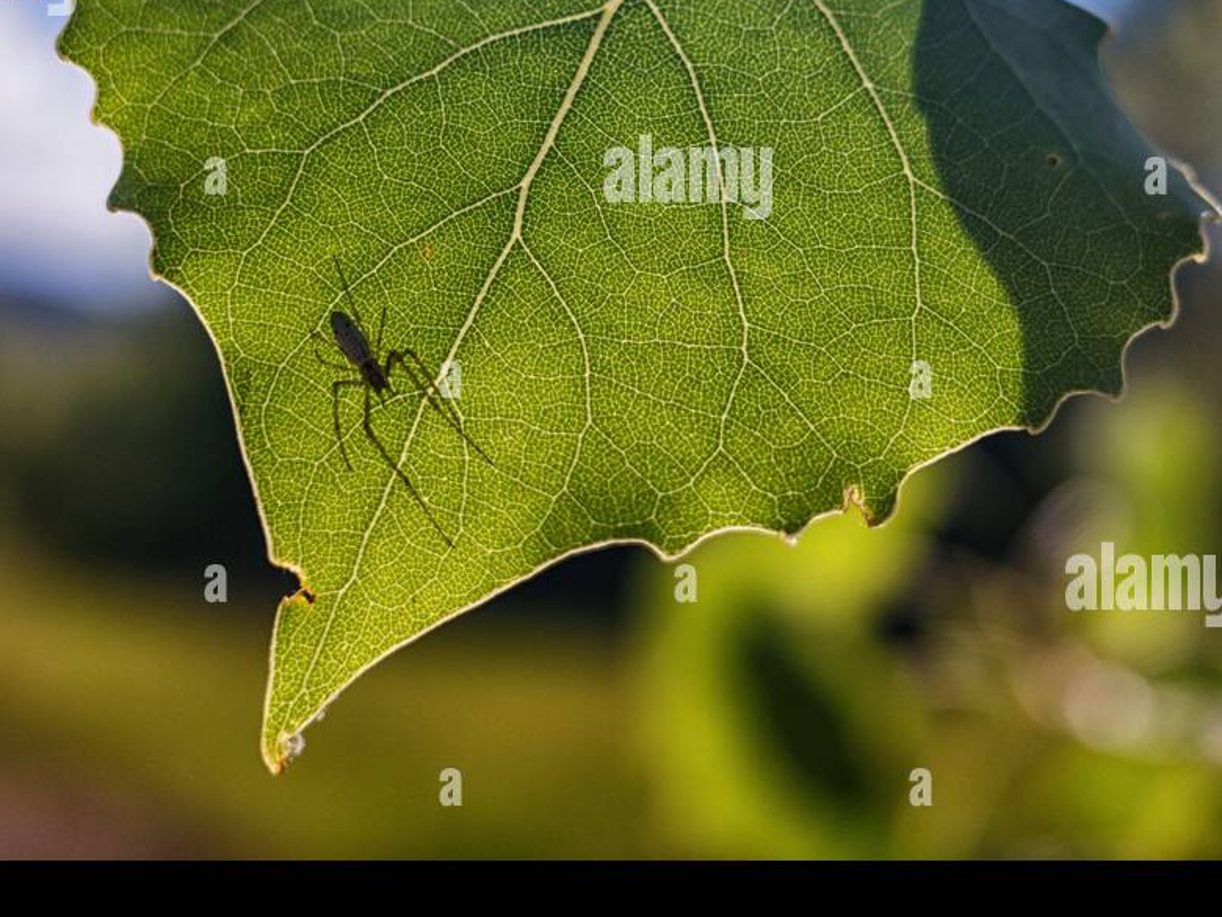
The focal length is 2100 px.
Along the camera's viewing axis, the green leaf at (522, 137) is 131 millimeters out.
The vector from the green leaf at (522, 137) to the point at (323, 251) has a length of 15 millimeters.
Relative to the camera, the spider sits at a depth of 122 millimeters.
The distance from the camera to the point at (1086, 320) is 134 millimeters.
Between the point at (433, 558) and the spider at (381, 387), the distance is 11 millimeters.
